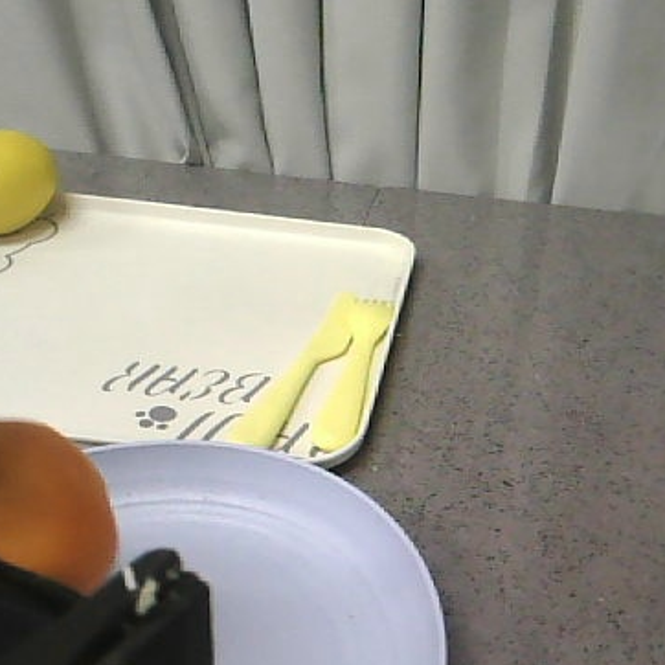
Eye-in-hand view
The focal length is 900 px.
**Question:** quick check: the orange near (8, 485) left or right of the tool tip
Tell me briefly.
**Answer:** Left for the orange near (8, 485).

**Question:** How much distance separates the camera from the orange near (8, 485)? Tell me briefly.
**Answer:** Its depth is about 230 millimetres.

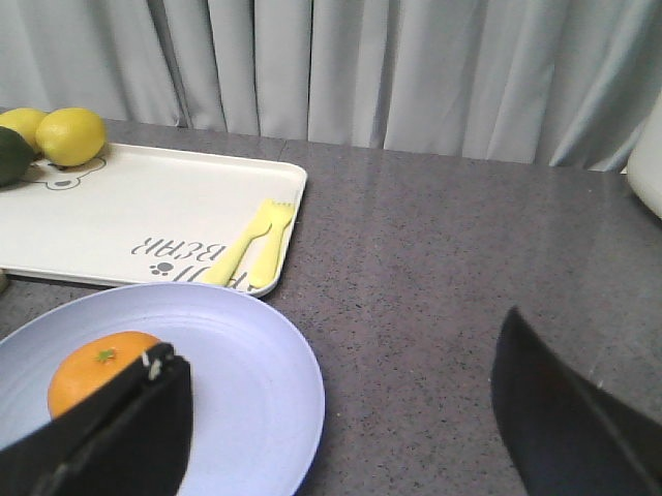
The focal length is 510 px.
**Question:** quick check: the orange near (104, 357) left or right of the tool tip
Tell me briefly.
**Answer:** Left for the orange near (104, 357).

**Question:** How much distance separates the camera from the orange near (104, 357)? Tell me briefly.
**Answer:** Its depth is about 298 millimetres.

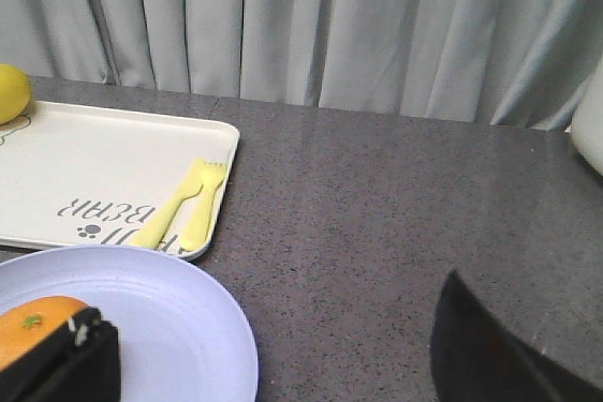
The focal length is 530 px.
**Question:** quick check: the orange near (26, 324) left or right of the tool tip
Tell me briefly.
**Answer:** Left for the orange near (26, 324).

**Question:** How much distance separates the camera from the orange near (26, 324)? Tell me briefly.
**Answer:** Its depth is about 298 millimetres.

